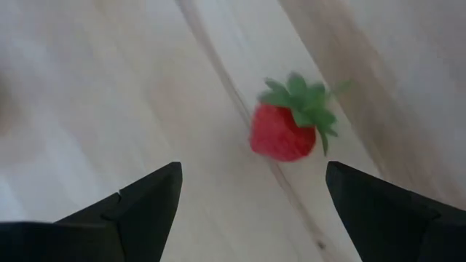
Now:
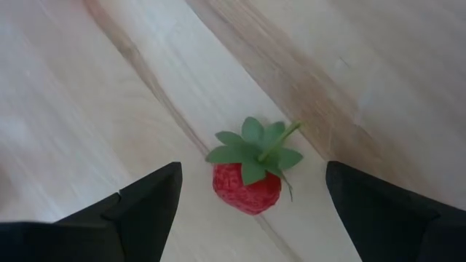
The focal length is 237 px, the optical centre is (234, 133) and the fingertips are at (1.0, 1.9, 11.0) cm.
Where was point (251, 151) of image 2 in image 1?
[296, 103]
